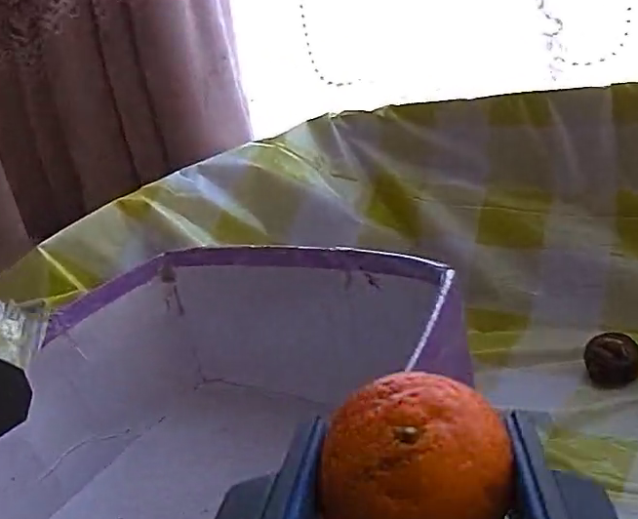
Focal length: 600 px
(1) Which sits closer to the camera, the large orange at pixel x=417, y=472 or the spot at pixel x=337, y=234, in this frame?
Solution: the large orange at pixel x=417, y=472
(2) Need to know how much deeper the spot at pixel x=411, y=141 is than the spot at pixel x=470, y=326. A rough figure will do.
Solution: ~8 centimetres
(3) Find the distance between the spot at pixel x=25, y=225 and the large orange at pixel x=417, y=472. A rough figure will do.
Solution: ~110 centimetres
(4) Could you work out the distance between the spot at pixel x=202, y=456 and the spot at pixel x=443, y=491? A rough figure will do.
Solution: ~35 centimetres
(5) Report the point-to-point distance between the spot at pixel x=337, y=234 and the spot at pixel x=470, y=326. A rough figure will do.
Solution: ~14 centimetres
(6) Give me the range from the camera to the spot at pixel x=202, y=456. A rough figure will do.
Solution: ~41 centimetres
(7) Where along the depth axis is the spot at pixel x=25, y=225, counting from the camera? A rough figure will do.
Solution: ~103 centimetres
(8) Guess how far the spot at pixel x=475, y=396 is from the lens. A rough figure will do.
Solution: ~10 centimetres
